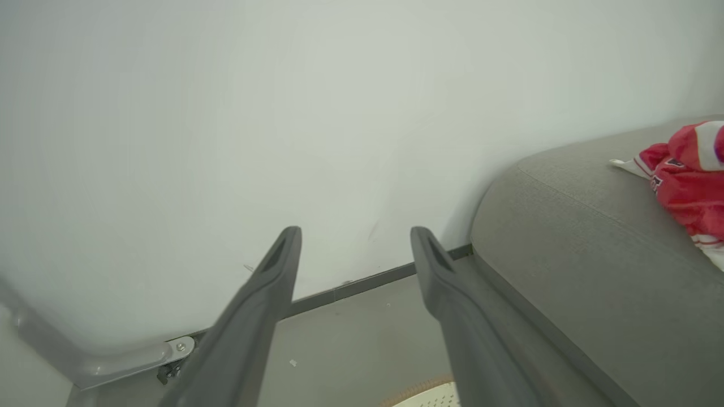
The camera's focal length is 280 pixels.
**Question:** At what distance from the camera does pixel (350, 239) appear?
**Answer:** 613 millimeters

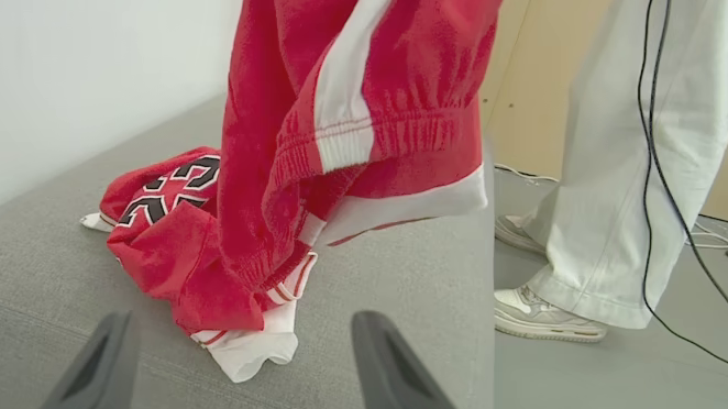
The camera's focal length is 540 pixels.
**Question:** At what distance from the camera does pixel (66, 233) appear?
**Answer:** 482 millimeters

